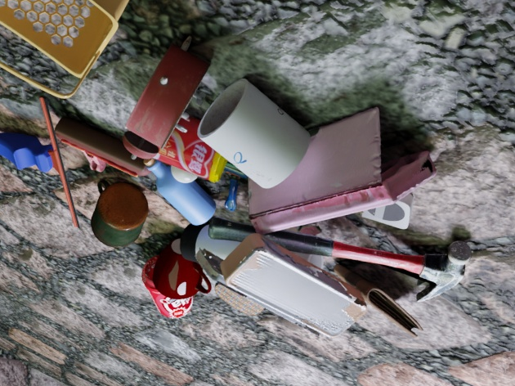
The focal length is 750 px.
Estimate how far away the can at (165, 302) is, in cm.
139.4
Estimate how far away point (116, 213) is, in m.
1.163
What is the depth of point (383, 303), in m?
1.069
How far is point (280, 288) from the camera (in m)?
0.963
